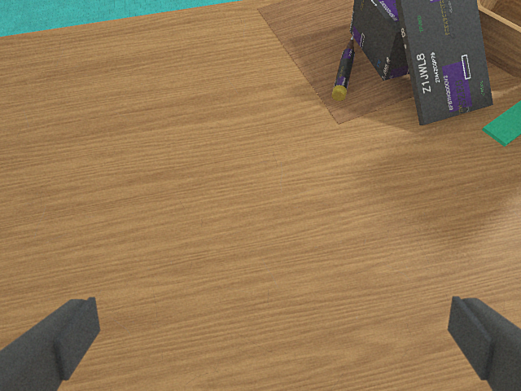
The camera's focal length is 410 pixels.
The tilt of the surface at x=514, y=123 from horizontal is 0 degrees.
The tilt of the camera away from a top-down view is 32 degrees.
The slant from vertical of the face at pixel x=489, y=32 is 0 degrees.
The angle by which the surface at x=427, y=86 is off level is 41 degrees.
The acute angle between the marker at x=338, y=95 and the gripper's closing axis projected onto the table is 75 degrees.
